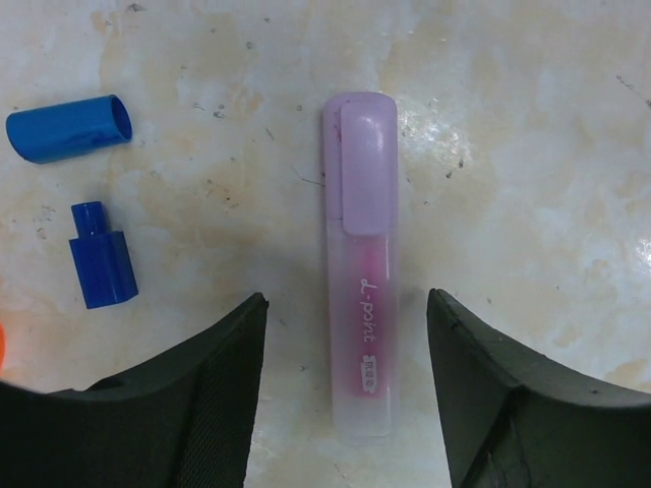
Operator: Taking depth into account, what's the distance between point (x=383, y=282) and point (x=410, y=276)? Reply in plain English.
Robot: The distance is about 18 mm.
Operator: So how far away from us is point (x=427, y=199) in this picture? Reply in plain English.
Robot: About 153 mm.
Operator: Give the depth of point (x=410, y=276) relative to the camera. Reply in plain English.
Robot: It's 156 mm away.
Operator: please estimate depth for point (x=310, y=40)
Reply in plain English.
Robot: About 146 mm from the camera.
